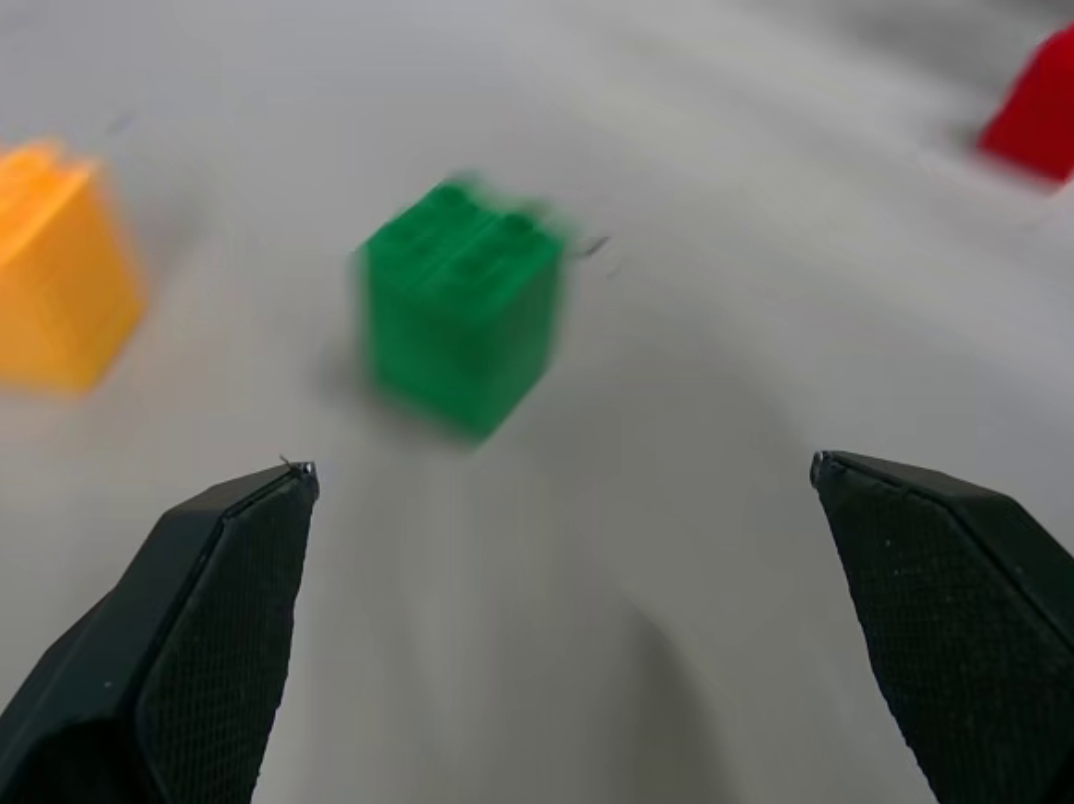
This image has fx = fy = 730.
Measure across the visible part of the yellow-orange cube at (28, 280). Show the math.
True size ≈ 5.1 cm
Edges: (28, 145), (28, 385)
Apparent size = 385 − 145 = 240 px
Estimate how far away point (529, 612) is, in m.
0.14
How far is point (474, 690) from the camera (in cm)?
12.5
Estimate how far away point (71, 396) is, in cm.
16.6
